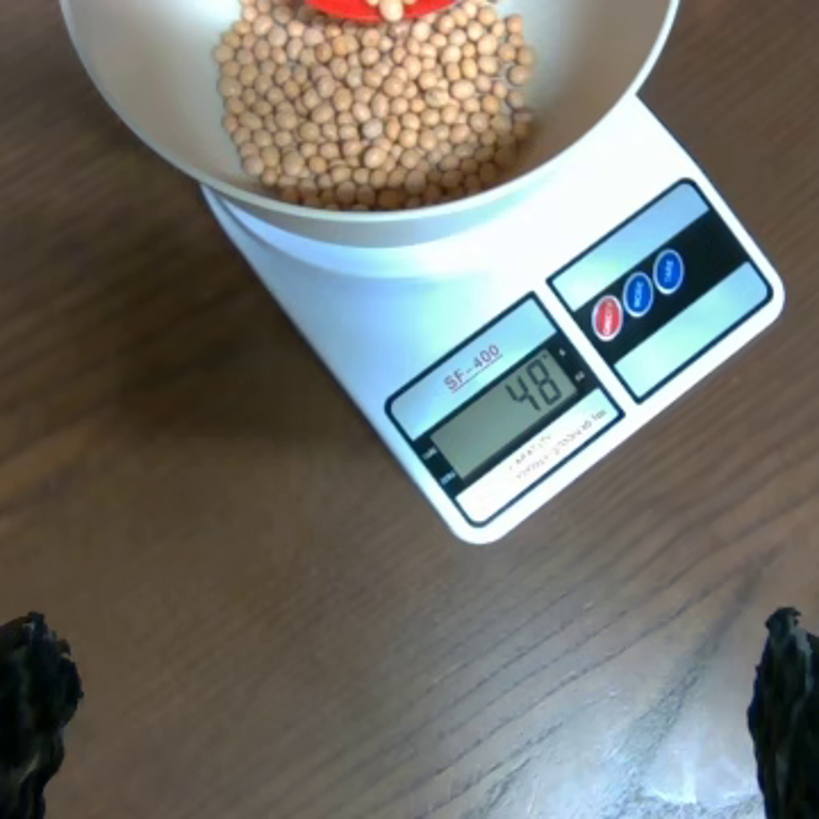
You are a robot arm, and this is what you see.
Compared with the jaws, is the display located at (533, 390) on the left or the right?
Right.
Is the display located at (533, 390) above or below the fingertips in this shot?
Above.
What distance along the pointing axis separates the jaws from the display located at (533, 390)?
165 millimetres.
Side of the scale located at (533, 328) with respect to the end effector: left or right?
Right.
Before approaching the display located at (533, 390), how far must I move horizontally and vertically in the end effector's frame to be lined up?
40 millimetres right, then 35 millimetres down.
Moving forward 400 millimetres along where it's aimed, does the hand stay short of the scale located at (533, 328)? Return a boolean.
False
